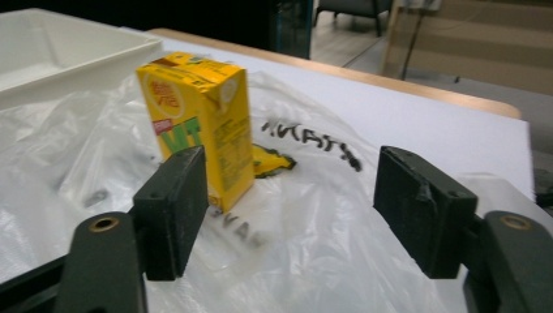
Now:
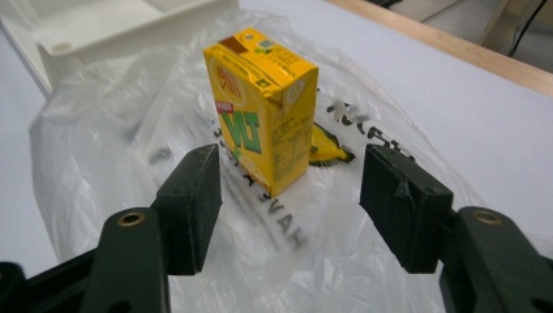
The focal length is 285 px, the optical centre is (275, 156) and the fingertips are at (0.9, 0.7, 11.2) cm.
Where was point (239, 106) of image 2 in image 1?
[177, 117]
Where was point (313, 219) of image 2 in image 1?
[269, 221]
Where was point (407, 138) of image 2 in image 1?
[336, 130]
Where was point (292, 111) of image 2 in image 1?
[230, 112]
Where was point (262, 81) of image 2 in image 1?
[197, 81]
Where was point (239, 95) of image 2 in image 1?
[176, 105]
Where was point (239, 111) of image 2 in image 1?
[178, 123]
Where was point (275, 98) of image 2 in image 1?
[212, 96]
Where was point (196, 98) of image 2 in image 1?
[131, 130]
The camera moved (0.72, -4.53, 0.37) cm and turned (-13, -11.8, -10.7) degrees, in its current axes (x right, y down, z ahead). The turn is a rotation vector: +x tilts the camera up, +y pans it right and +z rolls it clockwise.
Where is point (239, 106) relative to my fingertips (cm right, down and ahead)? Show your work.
Same point in image 1: (177, 117)
Lens distortion: small
With the camera's turn undone = (177, 117) rotated by (13, 11.8, 10.7) degrees = (250, 39)
Parallax in y = 39 - 106 = -67 px
Pixels from centre = 39 - 156 = -117 px
Depth = (focal length · move down - pixels from centre · move ahead) / parallax = (285 · (-4.53) - (-117) · 0.37) / (-67) = (-1291.05 - (-43.29)) / (-67) = -1247.76 / (-67) = 18.6 cm
Right of the camera = (x - centre x) · depth / focal length = (239 - 275) · 18.6 / 285 = -2.3 cm
Down from the camera = (y - centre y) · depth / focal length = (106 - 156) · 18.6 / 285 = -3.3 cm
Offset = (right, down, depth) - fingertips = (-2.3, -3.3, 18.6) - (0.9, 0.7, 11.2) = (-3.2, -4.0, 7.4) cm
Between the fingers? no
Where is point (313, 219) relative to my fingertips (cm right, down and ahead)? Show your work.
Same point in image 1: (269, 221)
Lens distortion: small
With the camera's turn undone = (269, 221) rotated by (13, 11.8, 10.7) degrees = (322, 159)
Parallax in y = 159 - 219 = -60 px
Pixels from centre = 159 - 156 = 3 px
Depth = (focal length · move down - pixels from centre · move ahead) / parallax = (285 · (-4.53) - 3 · 0.37) / (-60) = (-1291.05 - 1.11) / (-60) = -1292.16 / (-60) = 21.5 cm
Right of the camera = (x - centre x) · depth / focal length = (313 - 275) · 21.5 / 285 = 2.9 cm
Down from the camera = (y - centre y) · depth / focal length = (219 - 156) · 21.5 / 285 = 4.8 cm
Offset = (right, down, depth) - fingertips = (2.9, 4.8, 21.5) - (0.9, 0.7, 11.2) = (2.0, 4.1, 10.3) cm
Between the fingers? no
